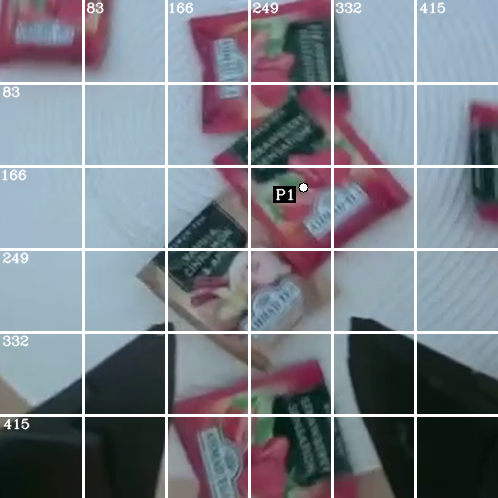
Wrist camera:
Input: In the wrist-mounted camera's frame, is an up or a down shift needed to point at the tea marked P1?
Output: up
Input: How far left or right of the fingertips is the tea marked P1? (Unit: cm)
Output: right by 3.1 cm
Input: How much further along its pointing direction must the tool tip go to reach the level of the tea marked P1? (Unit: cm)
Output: 11.7 cm
